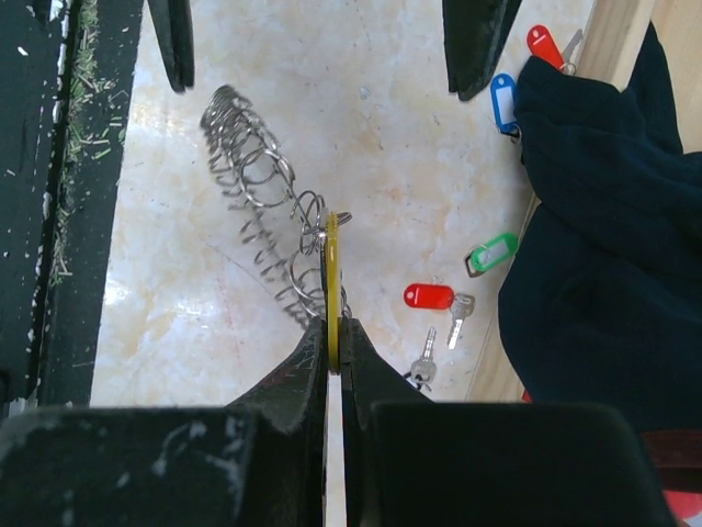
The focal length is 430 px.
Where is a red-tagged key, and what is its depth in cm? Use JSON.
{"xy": [420, 295], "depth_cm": 38.4}
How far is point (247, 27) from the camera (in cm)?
30.8
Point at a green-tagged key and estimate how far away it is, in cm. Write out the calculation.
Location: (488, 255)
Endpoints: (467, 267), (516, 238)
Apparent span = √((516 − 467)² + (267 − 238)²) = 57 px
Actual span ≈ 5.5 cm
Depth = focal length × actual span ÷ apparent span = 430 × 5.5 ÷ 57 = 41.5 cm
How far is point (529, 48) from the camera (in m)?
0.37
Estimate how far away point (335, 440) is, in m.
0.08
